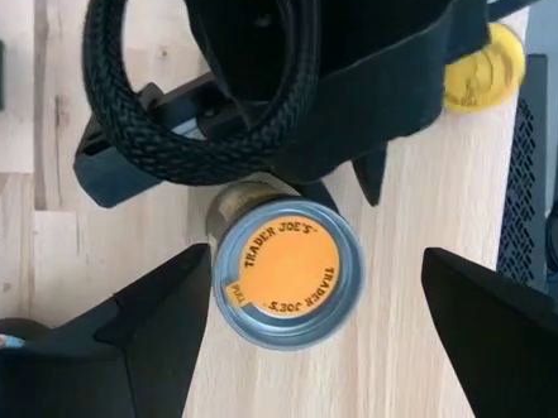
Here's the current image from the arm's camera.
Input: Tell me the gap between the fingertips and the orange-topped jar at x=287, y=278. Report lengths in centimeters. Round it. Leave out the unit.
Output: 2
